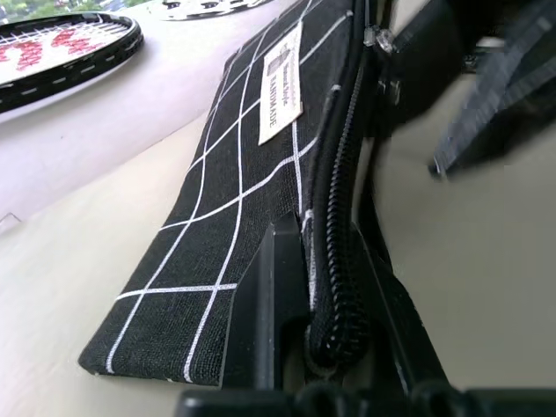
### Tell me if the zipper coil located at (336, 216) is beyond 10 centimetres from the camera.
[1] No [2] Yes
[1]

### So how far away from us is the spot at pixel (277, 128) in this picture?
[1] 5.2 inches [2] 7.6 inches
[1]

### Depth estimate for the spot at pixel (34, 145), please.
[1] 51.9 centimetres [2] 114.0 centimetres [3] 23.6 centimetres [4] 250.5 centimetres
[3]

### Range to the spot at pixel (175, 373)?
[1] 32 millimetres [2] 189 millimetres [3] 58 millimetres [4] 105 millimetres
[4]

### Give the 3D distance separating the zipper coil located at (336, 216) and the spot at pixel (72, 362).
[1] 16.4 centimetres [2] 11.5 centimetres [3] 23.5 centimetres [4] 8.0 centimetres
[2]

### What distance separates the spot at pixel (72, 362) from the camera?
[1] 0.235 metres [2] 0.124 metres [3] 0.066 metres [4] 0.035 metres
[2]

